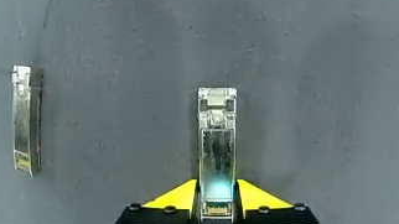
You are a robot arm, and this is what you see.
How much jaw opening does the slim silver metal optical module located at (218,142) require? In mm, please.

~15 millimeters

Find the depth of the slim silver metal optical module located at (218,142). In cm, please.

~10.4 centimeters

